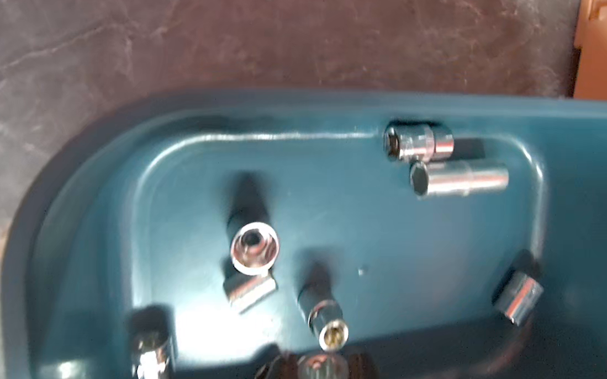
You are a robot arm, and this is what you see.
Taking depth into account, what's the distance between the surface at (234,42) and the surface at (606,133), in centimeters? Roughly is fine. 16 cm
Taking depth into account, what's the distance between the surface at (80,359) and the surface at (40,111), in centimeters? Roughly is fine. 8 cm
Taking depth into account, what's the distance between the surface at (185,12) and the surface at (259,27), in centimeters? Roughly is fine. 3 cm
How far is the surface at (234,42) from where the picture was taken, in centimeters? Roughly is fine. 15 cm
Distance of the surface at (40,111) from camera < 18 cm? Yes
Judge whether the surface at (36,117) lies more than 30 cm away from the camera. No
Camera distance of the surface at (80,359), in centimeters? Roughly is fine. 13 cm
